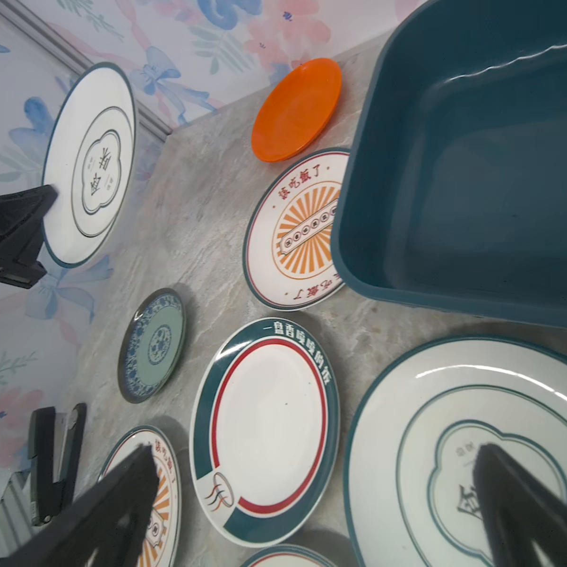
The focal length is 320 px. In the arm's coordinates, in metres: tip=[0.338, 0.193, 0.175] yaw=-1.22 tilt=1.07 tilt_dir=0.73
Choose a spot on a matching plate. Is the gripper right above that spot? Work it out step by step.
Matching plate: pixel (293, 278)
Going straight down, the gripper lands at: (448, 464)
Gap right in the picture ≈ -0.134 m
Gap up in the picture ≈ 0.169 m
Picture right, in the arm's axes = (cos(yaw), sin(yaw)) = (cos(-1.22), sin(-1.22)) = (0.344, -0.939)
Picture up, in the arm's axes = (-sin(yaw), cos(yaw)) = (0.939, 0.344)
Move = gap right × picture right + gap up × picture up = -0.134 × (0.344, -0.939) + 0.169 × (0.939, 0.344) = (0.113, 0.184) m
New position = tip + move = (0.338, 0.193) + (0.113, 0.184) = (0.451, 0.377) m
Length of the move = √(0.113² + 0.184²) = 0.216 m
Lined up (within 0.02 m)? 0.216 ≥ 0.02, so no
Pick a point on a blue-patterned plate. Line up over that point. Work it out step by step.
Blue-patterned plate: pixel (155, 333)
Going straight down, the gripper lands at: (448, 464)
Gap right in the picture ≈ -0.386 m
Gap up in the picture ≈ 0.156 m
Picture right, in the arm's axes = (cos(yaw), sin(yaw)) = (cos(-1.22), sin(-1.22)) = (0.344, -0.939)
Picture up, in the arm's axes = (-sin(yaw), cos(yaw)) = (0.939, 0.344)
Move = gap right × picture right + gap up × picture up = -0.386 × (0.344, -0.939) + 0.156 × (0.939, 0.344) = (0.014, 0.416) m
New position = tip + move = (0.338, 0.193) + (0.014, 0.416) = (0.352, 0.609) m
Length of the move = √(0.014² + 0.416²) = 0.416 m
Lined up before the move (within 0.02 m)? 0.416 ≥ 0.02, so no
